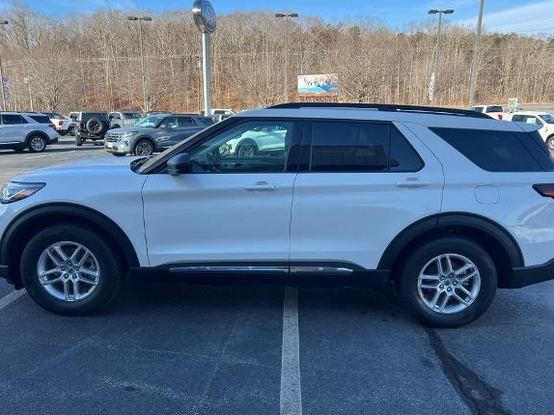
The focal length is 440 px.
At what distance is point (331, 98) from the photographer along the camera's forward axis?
57.0m

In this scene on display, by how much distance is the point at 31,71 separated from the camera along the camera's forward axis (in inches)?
2186

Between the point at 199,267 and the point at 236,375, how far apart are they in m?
0.96

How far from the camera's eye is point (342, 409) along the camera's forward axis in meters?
2.61

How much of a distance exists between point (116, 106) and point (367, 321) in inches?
3109

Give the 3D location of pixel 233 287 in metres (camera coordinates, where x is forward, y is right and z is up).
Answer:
(4.54, -0.45, -0.81)

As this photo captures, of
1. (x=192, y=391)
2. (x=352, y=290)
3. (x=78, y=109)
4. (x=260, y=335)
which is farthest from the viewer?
(x=78, y=109)

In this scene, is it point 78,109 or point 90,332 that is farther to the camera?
point 78,109

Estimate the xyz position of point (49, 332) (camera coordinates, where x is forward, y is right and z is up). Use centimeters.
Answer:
(352, -180, -99)

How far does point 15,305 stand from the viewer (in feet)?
13.2

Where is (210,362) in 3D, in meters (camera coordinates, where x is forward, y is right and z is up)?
(3.11, -0.46, -1.08)

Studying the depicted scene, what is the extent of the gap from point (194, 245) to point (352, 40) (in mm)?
74390

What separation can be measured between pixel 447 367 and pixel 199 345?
70.3 inches

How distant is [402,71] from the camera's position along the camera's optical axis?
69.1m

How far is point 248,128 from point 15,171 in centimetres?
1265

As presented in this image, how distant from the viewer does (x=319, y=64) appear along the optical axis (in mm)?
67716

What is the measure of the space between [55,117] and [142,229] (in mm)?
37661

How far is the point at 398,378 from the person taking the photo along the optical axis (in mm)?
2946

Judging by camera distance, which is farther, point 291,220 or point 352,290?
point 352,290

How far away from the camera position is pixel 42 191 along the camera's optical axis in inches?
141

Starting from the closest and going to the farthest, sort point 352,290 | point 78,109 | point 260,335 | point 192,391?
point 192,391, point 260,335, point 352,290, point 78,109

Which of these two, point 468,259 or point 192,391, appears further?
point 468,259

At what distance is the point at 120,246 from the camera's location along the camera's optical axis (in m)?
3.65
